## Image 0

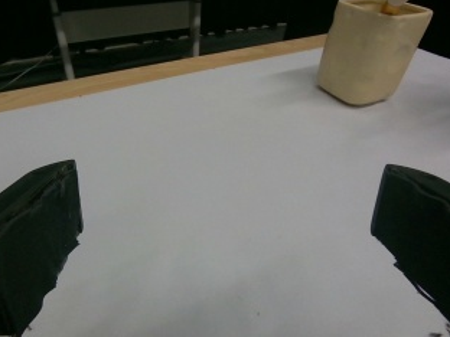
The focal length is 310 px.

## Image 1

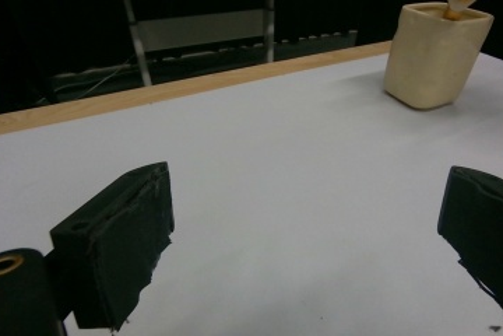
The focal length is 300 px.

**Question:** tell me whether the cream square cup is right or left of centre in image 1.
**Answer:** right

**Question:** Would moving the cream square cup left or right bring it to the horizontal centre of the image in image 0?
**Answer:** left

